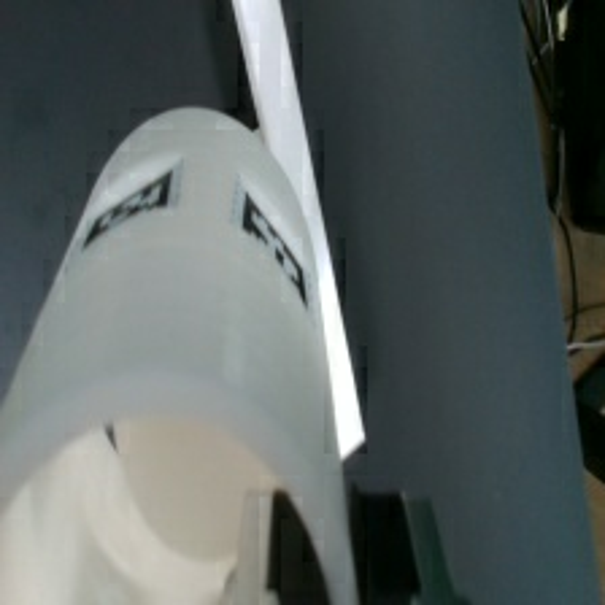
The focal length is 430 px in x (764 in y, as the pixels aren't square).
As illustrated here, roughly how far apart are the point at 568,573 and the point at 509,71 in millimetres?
219

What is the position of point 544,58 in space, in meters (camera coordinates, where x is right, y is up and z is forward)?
(0.555, 0.315, 1.001)

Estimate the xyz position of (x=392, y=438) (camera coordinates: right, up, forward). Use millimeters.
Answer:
(58, -54, 288)

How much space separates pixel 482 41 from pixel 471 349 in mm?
116

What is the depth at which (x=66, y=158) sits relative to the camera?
0.23 meters

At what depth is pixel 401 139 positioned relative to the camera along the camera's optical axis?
274mm

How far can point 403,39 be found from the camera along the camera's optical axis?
27.0 centimetres

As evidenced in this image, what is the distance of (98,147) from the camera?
9.35 inches

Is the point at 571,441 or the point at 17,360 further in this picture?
the point at 571,441

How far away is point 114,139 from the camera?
239 mm

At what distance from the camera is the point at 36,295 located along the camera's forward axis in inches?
9.31

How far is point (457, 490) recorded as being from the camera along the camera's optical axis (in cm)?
30.2

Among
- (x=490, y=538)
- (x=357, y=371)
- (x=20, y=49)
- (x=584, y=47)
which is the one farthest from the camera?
(x=584, y=47)

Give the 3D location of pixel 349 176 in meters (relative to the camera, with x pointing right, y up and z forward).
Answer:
(0.027, 0.043, 0.269)

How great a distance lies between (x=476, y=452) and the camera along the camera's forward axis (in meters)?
0.30

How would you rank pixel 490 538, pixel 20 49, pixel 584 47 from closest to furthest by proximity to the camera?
pixel 20 49 → pixel 490 538 → pixel 584 47

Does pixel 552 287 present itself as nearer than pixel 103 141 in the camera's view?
No

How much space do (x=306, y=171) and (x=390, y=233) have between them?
73 mm

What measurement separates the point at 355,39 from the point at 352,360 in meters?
0.11

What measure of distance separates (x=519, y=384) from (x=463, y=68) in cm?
13.2

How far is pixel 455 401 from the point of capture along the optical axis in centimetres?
29.6

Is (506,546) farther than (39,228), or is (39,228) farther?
(506,546)

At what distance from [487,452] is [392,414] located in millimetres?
75
